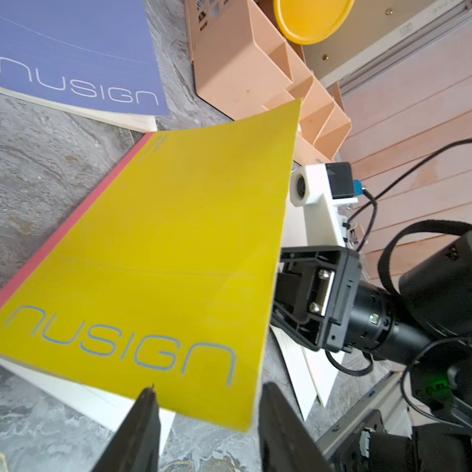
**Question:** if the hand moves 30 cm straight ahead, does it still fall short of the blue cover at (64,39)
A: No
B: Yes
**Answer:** A: No

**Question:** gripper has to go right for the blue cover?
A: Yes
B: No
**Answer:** B: No

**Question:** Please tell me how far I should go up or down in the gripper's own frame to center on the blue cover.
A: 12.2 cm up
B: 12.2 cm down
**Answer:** A: 12.2 cm up

